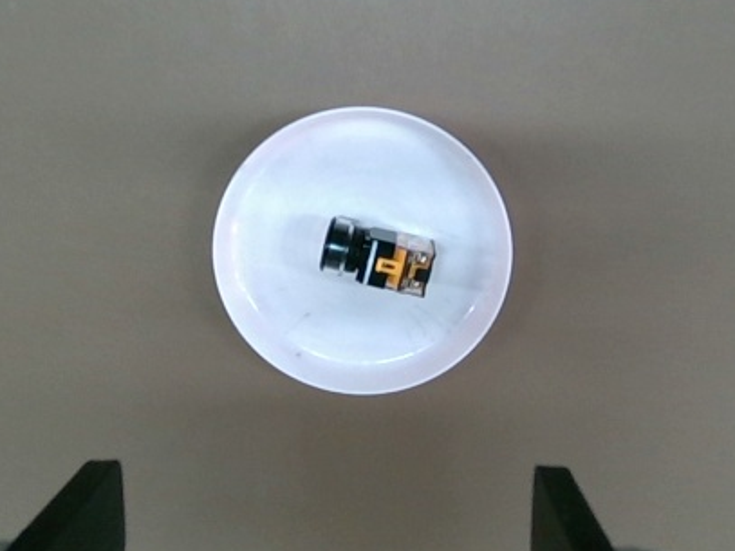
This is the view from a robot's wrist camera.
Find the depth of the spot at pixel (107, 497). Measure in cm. approx. 14.7 centimeters
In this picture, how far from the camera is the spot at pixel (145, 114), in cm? approx. 42.5 centimeters
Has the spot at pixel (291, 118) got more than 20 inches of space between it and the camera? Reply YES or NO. NO
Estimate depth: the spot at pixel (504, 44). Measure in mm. approx. 406 millimeters
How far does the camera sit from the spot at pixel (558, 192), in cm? approx. 43.3 centimeters
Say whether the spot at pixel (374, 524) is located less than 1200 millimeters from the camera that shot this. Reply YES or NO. YES
